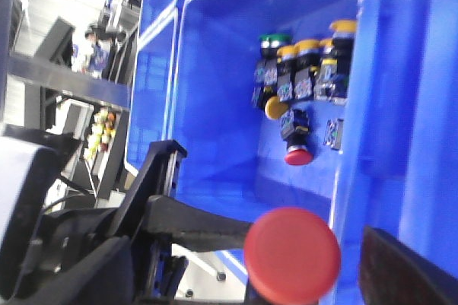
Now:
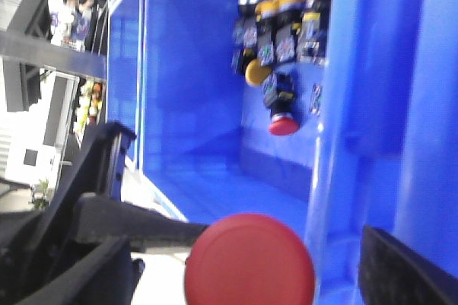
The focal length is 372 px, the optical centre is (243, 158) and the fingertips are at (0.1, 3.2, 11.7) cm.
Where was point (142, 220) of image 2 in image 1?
[199, 217]
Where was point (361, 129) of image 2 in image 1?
[374, 154]
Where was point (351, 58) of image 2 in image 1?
[368, 96]
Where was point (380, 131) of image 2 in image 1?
[389, 154]
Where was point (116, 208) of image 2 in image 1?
[179, 207]
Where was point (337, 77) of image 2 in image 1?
[356, 110]
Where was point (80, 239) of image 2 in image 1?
[150, 229]
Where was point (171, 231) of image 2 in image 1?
[222, 226]
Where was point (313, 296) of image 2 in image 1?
[339, 270]
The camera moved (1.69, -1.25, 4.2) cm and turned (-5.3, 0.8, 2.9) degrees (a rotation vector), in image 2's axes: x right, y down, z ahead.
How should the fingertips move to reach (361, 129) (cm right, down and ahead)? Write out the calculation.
Same point in image 1: (374, 154)
Lens distortion: small
Without the rotation = (374, 154) rotated by (5.3, -0.8, -2.9) degrees = (368, 113)
Parallax in y = 113 − 129 = -16 px
Pixels from centre = 113 − 158 = -45 px
Depth = (focal length × move down − pixels from centre × move ahead) / parallax = (372 × (-1.25) − (-45) × 4.2) / (-16) = (-465 − (-189)) / (-16) = -276 / (-16) = 17.2 cm
Right of the camera = (x − centre x) × depth / focal length = (361 − 243) × 17.2 / 372 = 5.5 cm
Down from the camera = (y − centre y) × depth / focal length = (129 − 158) × 17.2 / 372 = -1.3 cm
From the fingertips = (right, down, depth) − fingertips = (5.5, -1.3, 17.2) − (0.1, 3.2, 11.7) = (5.4, -4.5, 5.5) cm
Would closing now pinch that exact spot? no
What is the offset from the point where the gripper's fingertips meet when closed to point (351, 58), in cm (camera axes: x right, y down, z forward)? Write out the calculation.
Same point in image 1: (368, 96)
Lens distortion: small, but the point shifts too little to triangulate reliably
Depth ≈ 16.4 cm
Right of the camera = (x − centre x) × depth / focal length = (351 − 243) × 16.4 / 372 = 4.8 cm
Down from the camera = (y − centre y) × depth / focal length = (58 − 158) × 16.4 / 372 = -4.4 cm
From the fingertips = (right, down, depth) − fingertips = (4.8, -4.4, 16.4) − (0.1, 3.2, 11.7) = (4.7, -7.6, 4.7) cm
Would closing now pinch that exact spot? no
